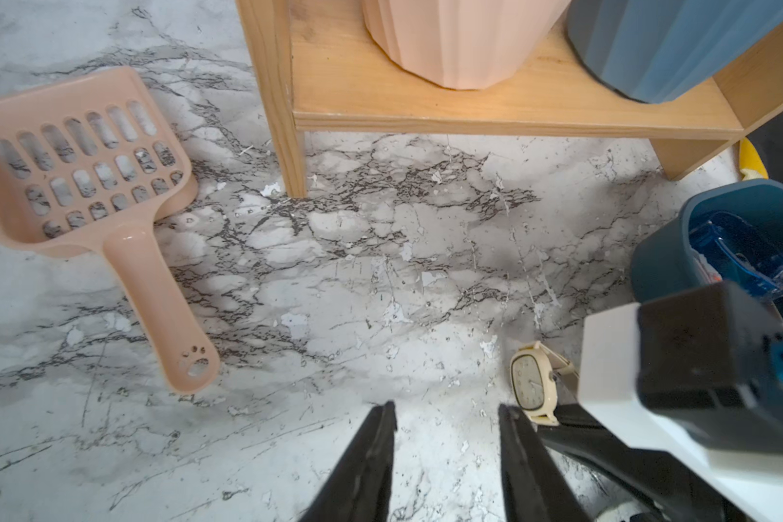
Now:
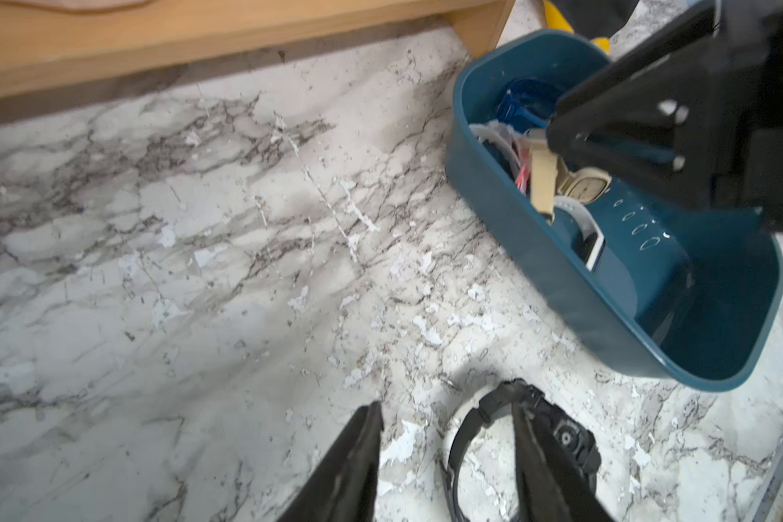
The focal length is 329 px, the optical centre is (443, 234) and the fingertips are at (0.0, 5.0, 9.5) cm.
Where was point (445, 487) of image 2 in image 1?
out of view
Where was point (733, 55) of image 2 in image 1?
out of view
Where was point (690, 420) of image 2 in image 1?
out of view
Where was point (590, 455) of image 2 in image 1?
out of view
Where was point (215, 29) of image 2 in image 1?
[520, 119]
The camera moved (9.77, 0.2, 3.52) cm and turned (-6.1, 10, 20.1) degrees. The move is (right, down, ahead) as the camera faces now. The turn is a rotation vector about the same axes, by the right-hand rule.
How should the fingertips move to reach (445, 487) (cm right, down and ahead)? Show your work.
Same point in image 1: out of view, so can't triangulate
Depth by eye ≈ 18.1 cm
Right of the camera ≈ 0.1 cm
Down from the camera ≈ 13.1 cm
From the fingertips = (right, down, depth) − fingertips = (0.1, 13.1, 18.1) − (0.0, 5.0, 9.5) = (0.1, 8.1, 8.6) cm
Would closing now pinch that exact spot? no
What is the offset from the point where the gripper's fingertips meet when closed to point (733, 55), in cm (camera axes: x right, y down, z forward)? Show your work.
Same point in image 1: out of view, so can't triangulate
Depth by eye ≈ 10.7 cm
Right of the camera ≈ 9.5 cm
Down from the camera ≈ -5.5 cm
From the fingertips = (right, down, depth) − fingertips = (9.5, -5.5, 10.7) − (0.0, 5.0, 9.5) = (9.5, -10.5, 1.2) cm
Would closing now pinch that exact spot? no
